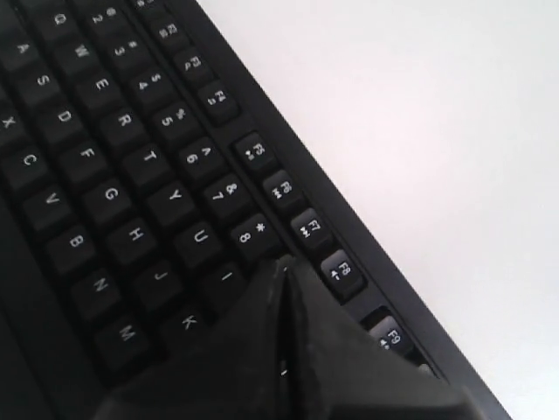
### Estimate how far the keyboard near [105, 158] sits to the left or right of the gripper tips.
Left 6.8 cm.

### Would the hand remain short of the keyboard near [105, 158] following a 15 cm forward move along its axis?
Nope.

